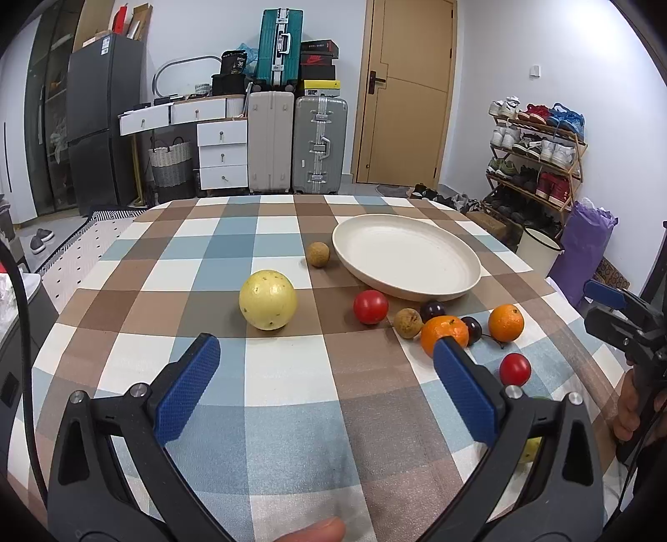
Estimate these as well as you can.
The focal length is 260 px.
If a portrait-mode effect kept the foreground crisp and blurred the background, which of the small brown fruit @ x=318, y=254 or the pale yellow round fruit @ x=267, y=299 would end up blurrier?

The small brown fruit

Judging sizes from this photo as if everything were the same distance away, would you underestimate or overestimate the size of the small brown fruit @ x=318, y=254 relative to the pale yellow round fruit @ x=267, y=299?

Underestimate

